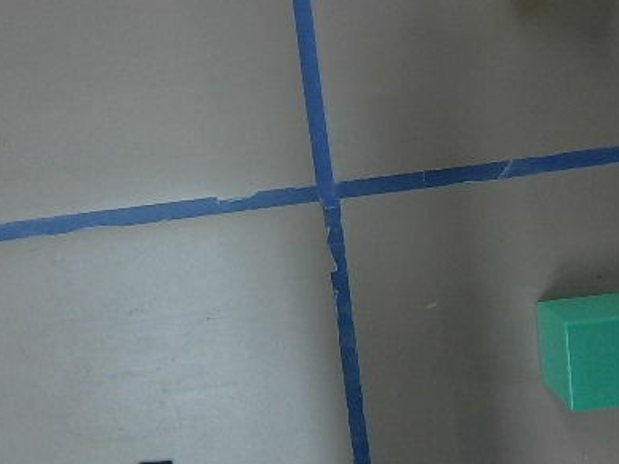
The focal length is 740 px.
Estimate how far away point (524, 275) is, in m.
0.437
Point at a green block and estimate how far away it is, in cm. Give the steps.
Location: (597, 340)
Edges: (593, 295), (603, 408)
Size in pixels = sqrt((603 - 593)**2 + (408 - 295)**2) = 113 px
True size ~ 6.4 cm
Distance = focal length * true size / size in pixels = 740 * 6.4 / 113 = 41.9 cm
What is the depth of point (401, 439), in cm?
44.5
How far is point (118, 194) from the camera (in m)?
0.424
